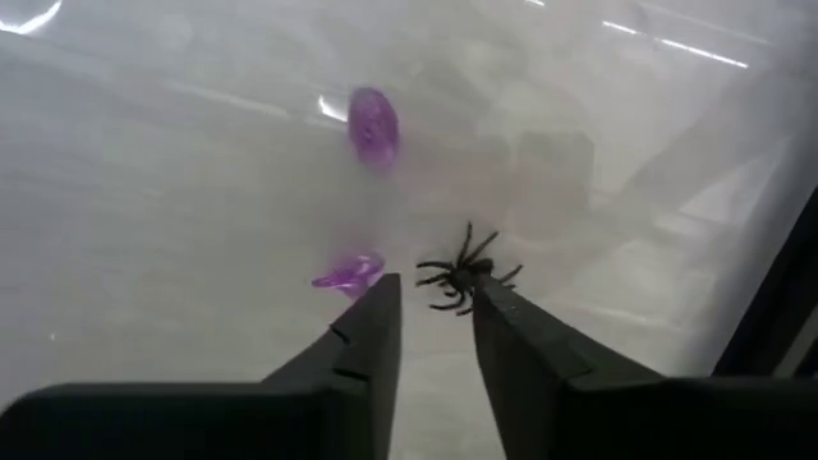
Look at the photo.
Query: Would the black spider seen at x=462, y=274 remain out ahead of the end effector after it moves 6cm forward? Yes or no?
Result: no
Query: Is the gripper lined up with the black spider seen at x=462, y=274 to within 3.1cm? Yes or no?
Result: yes
